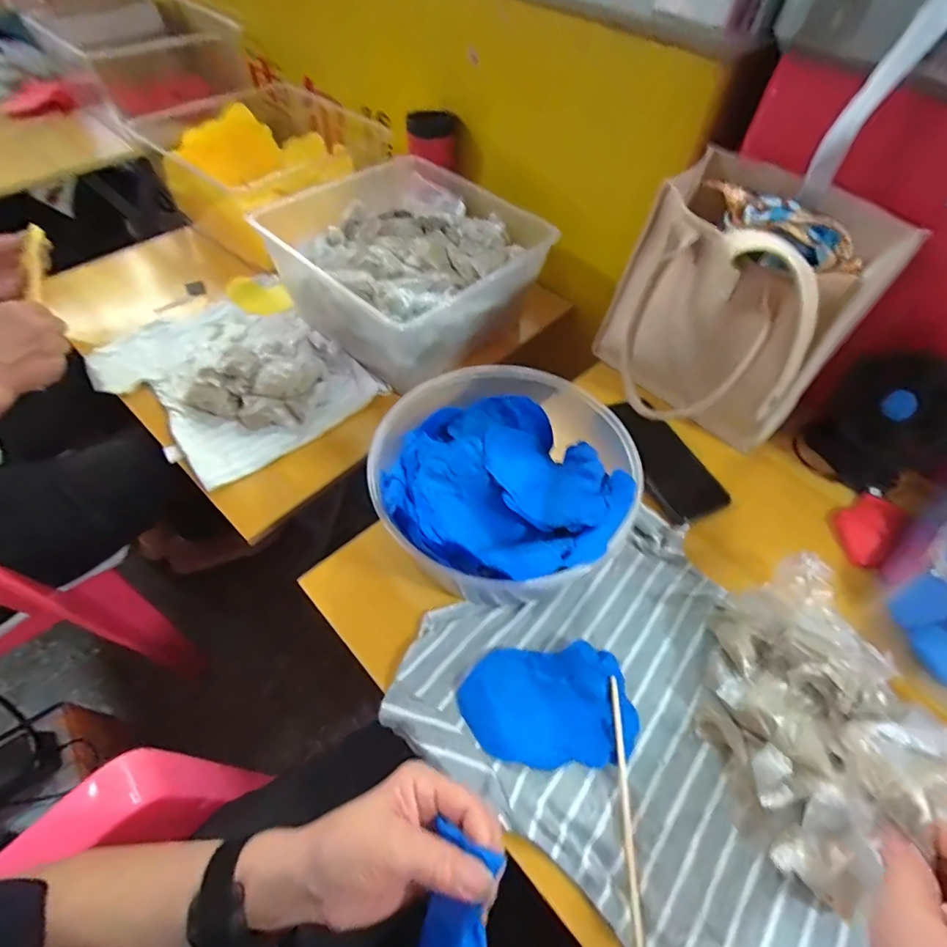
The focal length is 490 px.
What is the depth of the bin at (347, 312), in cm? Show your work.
Edges: (257, 211), (458, 367)
Actual size ≈ 35.7 cm
Size in the image = √((458 - 257)² + (367 - 211)²) = 254 px
Distance = focal length × actual size / size in the image = 490 × 35.7 / 254 = 68.9 cm
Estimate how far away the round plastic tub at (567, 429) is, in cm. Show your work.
Edges: (366, 480), (643, 480)
Actual size ≈ 25.9 cm
Size in the image = 643 - 366 = 277 px
Distance = focal length × actual size / size in the image = 490 × 25.9 / 277 = 45.8 cm
